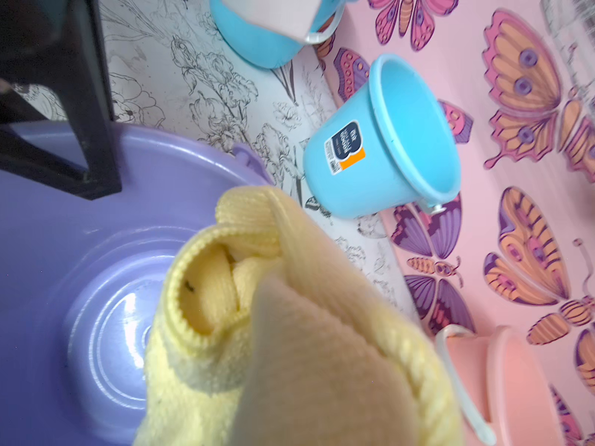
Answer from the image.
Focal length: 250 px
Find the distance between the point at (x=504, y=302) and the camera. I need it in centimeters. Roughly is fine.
It's roughly 48cm from the lens.
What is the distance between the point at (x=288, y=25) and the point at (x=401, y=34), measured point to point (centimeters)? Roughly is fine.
My estimate is 54cm.
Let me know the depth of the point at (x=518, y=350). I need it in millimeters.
The camera is 390mm from the point at (x=518, y=350).
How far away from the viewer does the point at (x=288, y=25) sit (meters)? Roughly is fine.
Looks like 0.08m.
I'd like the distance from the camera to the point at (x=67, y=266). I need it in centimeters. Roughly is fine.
Maybe 15cm.
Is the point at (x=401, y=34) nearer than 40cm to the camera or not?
No
